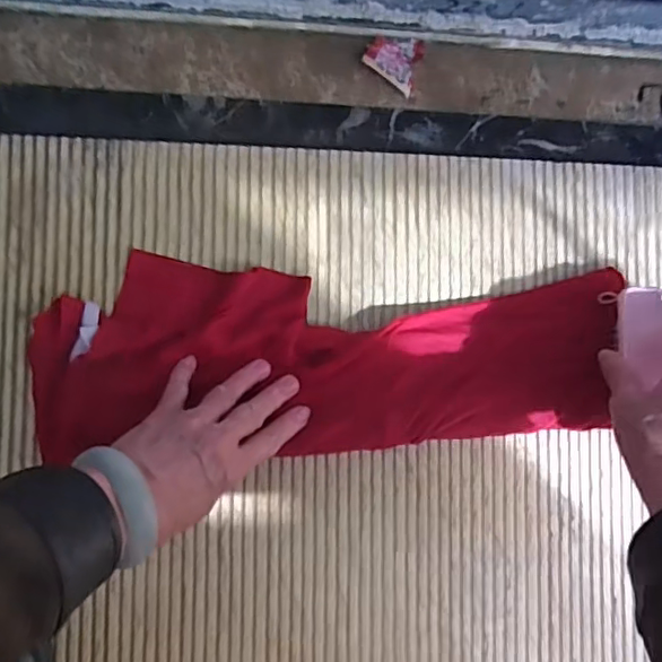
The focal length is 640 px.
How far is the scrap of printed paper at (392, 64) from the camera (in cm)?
52.2
